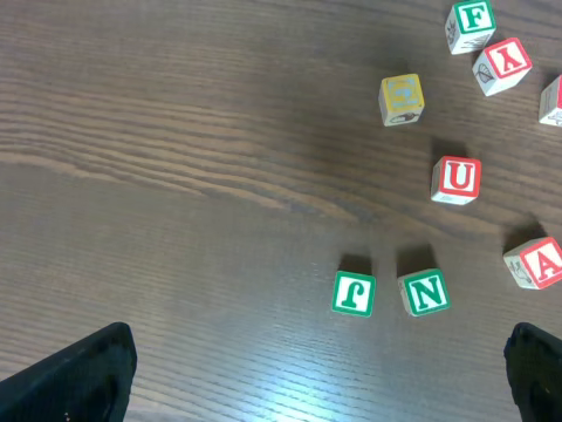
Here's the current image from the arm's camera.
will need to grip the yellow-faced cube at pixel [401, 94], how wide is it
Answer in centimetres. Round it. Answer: 4 centimetres
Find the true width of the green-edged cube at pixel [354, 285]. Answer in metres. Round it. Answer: 0.03 metres
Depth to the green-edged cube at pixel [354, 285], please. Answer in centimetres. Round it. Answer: 29 centimetres
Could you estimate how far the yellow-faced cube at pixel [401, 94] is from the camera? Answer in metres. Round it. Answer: 0.31 metres
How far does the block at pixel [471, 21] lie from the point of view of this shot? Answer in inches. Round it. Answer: 13 inches
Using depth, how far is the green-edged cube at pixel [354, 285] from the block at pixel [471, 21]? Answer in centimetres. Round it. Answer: 24 centimetres
